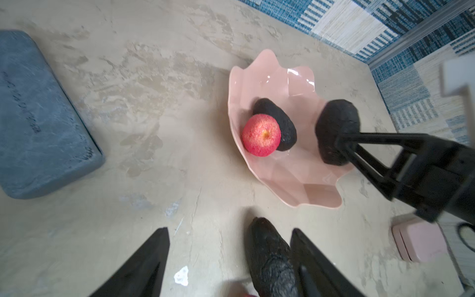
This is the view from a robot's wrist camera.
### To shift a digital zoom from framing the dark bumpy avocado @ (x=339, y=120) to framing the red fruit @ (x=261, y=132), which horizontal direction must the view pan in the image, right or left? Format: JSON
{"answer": "left"}

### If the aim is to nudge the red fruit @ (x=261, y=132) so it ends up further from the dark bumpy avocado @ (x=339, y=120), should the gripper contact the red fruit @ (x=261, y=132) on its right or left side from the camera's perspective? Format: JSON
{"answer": "right"}

